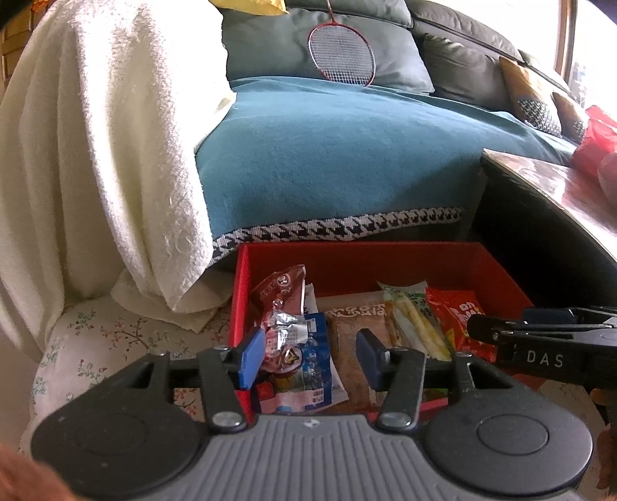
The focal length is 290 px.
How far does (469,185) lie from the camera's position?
0.335 m

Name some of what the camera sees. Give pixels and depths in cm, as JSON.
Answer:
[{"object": "blue packet", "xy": [312, 370], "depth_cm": 20.9}]

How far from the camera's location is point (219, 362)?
90mm

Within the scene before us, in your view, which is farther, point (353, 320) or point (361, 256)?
point (361, 256)

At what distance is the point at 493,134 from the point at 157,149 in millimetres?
482

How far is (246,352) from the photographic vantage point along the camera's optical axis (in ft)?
0.351

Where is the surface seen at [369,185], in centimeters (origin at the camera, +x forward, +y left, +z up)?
(28.0, -6.0, 8.3)

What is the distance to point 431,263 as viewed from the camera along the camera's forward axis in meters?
0.316

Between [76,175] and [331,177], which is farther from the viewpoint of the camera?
[331,177]

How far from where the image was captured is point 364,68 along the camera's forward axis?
2.183ft

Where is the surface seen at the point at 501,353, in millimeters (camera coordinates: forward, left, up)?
(125, -104, -46)

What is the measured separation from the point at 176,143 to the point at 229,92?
0.982 feet

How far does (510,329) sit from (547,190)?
0.239 m

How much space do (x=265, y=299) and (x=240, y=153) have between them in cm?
13.8

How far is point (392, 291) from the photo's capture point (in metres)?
0.307

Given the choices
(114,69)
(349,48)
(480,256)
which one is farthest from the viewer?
(349,48)

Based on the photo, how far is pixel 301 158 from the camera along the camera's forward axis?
0.254 metres

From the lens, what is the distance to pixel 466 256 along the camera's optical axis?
318 mm
